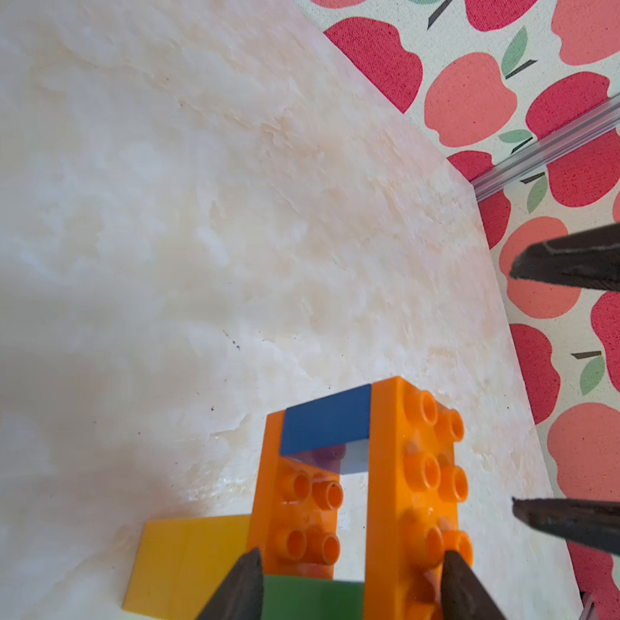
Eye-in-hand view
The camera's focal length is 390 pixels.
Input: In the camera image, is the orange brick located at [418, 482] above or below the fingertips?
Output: In the camera image, the orange brick located at [418, 482] is above the fingertips.
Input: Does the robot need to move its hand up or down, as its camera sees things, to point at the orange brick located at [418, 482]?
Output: Shift up, then it points at the orange brick located at [418, 482].
